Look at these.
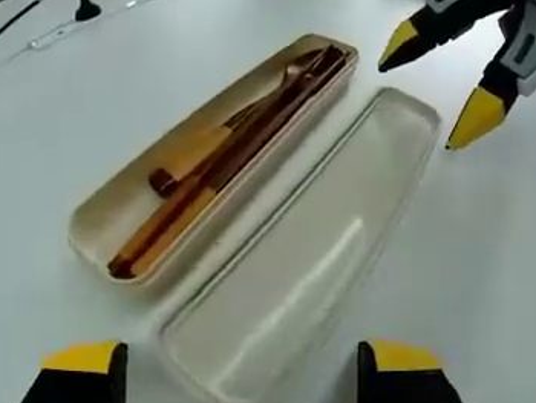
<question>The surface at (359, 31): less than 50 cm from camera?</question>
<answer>Yes</answer>
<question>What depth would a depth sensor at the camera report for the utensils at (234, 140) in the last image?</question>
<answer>17.9 cm</answer>
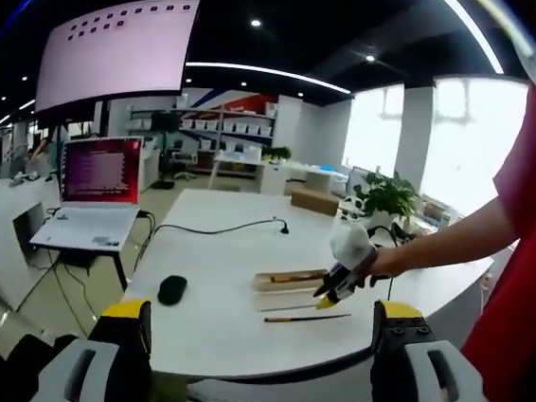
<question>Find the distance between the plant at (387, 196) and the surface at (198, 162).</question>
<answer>530.4 cm</answer>
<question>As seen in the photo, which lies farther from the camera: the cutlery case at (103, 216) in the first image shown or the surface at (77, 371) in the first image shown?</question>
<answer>The cutlery case at (103, 216) in the first image shown</answer>
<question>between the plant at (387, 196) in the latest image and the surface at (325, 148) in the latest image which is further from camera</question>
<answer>The surface at (325, 148) in the latest image</answer>
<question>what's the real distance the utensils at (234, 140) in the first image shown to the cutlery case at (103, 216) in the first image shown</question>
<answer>8.3 cm</answer>
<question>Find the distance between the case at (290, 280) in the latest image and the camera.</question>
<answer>54.9 cm</answer>
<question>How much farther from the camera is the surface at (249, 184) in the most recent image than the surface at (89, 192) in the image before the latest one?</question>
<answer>466.7 cm</answer>
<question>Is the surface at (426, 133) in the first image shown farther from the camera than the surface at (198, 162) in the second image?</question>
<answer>No</answer>
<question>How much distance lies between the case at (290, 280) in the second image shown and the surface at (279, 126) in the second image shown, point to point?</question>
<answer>599.1 cm</answer>
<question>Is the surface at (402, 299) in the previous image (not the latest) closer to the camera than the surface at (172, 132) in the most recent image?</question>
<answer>Yes</answer>
